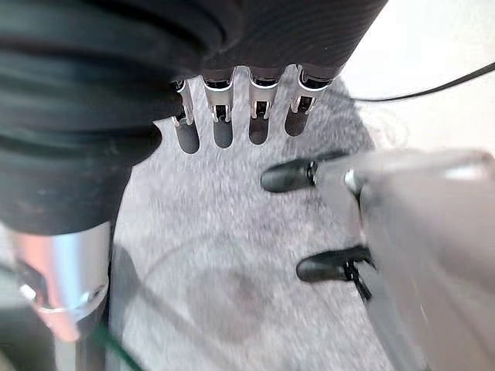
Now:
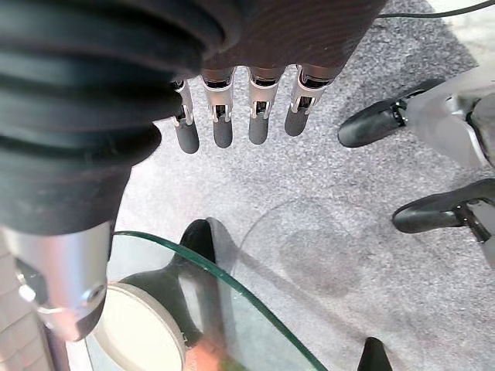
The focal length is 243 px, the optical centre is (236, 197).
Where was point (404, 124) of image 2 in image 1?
[314, 183]
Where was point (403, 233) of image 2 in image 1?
[303, 281]
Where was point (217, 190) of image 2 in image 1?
[131, 212]
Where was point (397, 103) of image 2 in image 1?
[312, 164]
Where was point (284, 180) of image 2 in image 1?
[205, 212]
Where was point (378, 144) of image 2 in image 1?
[292, 196]
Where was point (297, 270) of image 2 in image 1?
[202, 311]
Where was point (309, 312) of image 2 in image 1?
[206, 359]
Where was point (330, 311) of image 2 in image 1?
[228, 358]
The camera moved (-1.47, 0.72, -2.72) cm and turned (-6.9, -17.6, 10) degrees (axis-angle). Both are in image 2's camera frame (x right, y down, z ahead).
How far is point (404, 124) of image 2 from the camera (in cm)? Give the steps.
Match in image 1: (314, 183)
Lens distortion: small
Without the rotation = (314, 183) rotated by (6.9, 17.6, -10) degrees = (404, 125)
Shift in y = 125 - 124 = 1 px, too small to triangulate
Estimated depth ≈ 45.4 cm
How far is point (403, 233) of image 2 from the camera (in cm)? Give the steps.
Match in image 1: (303, 281)
Lens distortion: small
Without the rotation = (303, 281) rotated by (6.9, 17.6, -10) degrees = (403, 238)
Shift in y = 238 - 233 = 5 px, too small to triangulate
Estimated depth ≈ 56.6 cm
